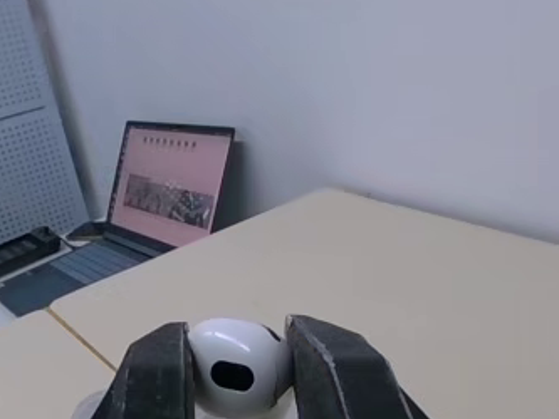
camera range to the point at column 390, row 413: 7.2 cm
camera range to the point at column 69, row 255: 121.2 cm
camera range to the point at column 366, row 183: 85.4 cm
